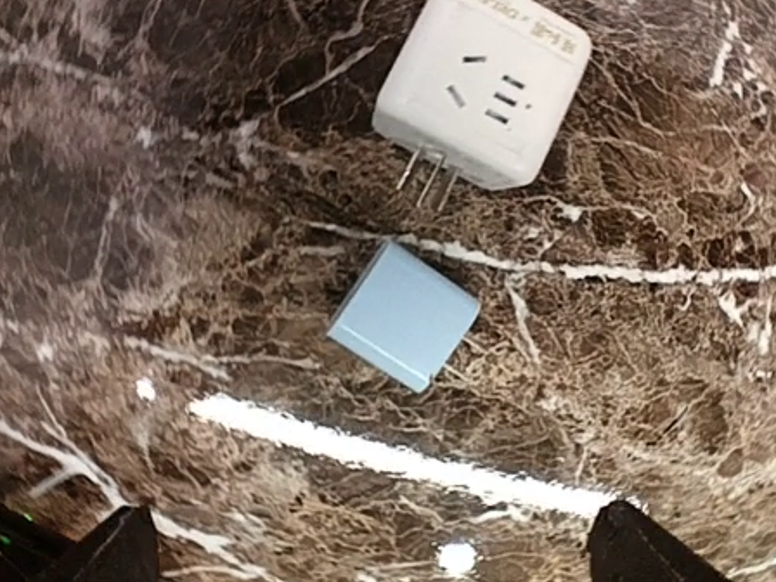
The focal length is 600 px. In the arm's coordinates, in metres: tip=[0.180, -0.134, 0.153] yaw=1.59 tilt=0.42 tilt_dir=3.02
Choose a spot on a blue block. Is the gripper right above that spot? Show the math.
Blue block: at (406, 314)
Going straight down, the gripper lands at: (356, 358)
Error right in the picture ≈ 0.017 m
Error up in the picture ≈ 0.022 m
Picture right, in the arm's axes = (cos(yaw), sin(yaw)) = (cos(1.59), sin(1.59)) = (-0.019, 1.000)
Picture up, in the arm's axes = (-sin(yaw), cos(yaw)) = (-1.000, -0.019)
Move = error right × picture right + error up × picture up = 0.017 × (-0.019, 1.000) + 0.022 × (-1.000, -0.019) = (-0.022, 0.017) m
Target = tip + move = (0.180, -0.134) + (-0.022, 0.017) = (0.158, -0.117) m
Length of the move = √((-0.022)² + 0.017²) = 0.028 m
Lined up (within 0.02 m)? 0.028 ≥ 0.02, so no
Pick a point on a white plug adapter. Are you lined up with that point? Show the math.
White plug adapter: at (482, 77)
Going straight down, the gripper lands at: (356, 358)
Error right in the picture ≈ 0.039 m
Error up in the picture ≈ 0.099 m
Picture right, in the arm's axes = (cos(yaw), sin(yaw)) = (cos(1.59), sin(1.59)) = (-0.019, 1.000)
Picture up, in the arm's axes = (-sin(yaw), cos(yaw)) = (-1.000, -0.019)
Move = error right × picture right + error up × picture up = 0.039 × (-0.019, 1.000) + 0.099 × (-1.000, -0.019) = (-0.100, 0.037) m
Target = tip + move = (0.180, -0.134) + (-0.100, 0.037) = (0.080, -0.097) m
Length of the move = √((-0.100)² + 0.037²) = 0.107 m
Lined up (within 0.02 m)? 0.107 ≥ 0.02, so no
